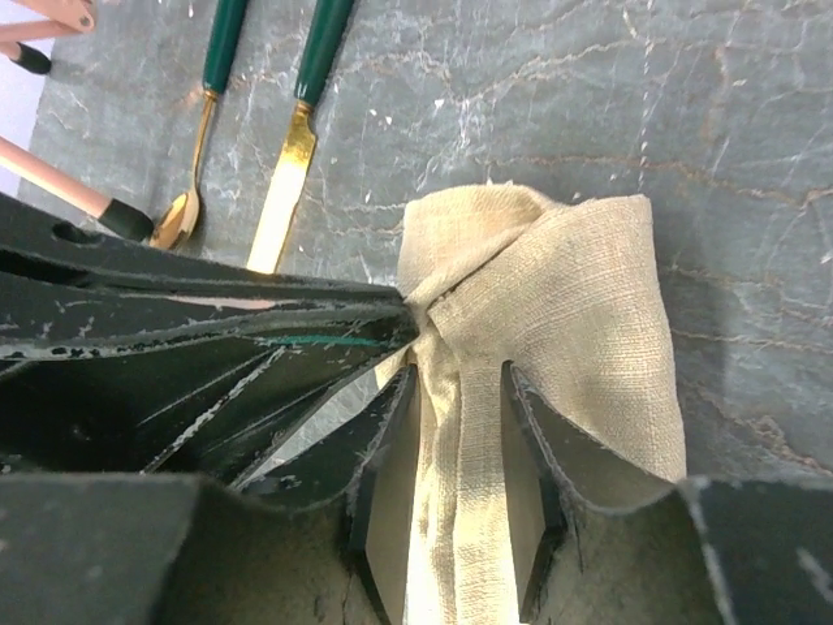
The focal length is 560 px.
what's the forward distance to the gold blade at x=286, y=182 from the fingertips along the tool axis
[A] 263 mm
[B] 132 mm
[B]
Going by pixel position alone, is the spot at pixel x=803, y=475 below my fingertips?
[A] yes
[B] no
[A]
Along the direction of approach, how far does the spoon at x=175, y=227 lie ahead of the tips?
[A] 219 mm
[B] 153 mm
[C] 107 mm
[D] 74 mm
[B]
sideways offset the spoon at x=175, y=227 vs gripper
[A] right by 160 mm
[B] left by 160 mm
[B]
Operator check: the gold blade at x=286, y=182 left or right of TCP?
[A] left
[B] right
[A]
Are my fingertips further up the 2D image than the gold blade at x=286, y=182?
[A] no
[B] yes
[A]
